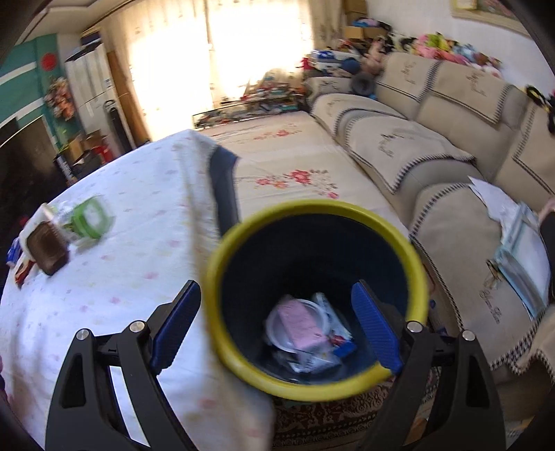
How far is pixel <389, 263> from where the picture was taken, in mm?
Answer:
228 mm.
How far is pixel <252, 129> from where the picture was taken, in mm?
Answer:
1855 mm.
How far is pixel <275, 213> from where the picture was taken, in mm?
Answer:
272 mm.
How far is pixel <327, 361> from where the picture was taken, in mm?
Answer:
229 mm.
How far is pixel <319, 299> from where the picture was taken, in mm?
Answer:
358 mm.
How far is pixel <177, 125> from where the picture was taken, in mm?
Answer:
2335 mm.
